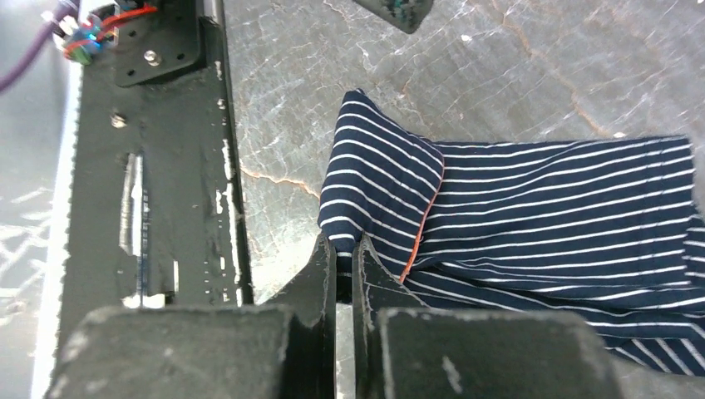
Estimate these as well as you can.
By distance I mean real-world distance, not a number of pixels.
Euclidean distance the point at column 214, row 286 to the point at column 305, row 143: 0.10 meters
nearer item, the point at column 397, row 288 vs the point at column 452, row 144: the point at column 397, row 288
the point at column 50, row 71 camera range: 0.29 meters
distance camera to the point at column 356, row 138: 0.16 meters
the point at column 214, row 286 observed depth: 0.20 meters
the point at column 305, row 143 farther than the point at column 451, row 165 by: 0.03 meters
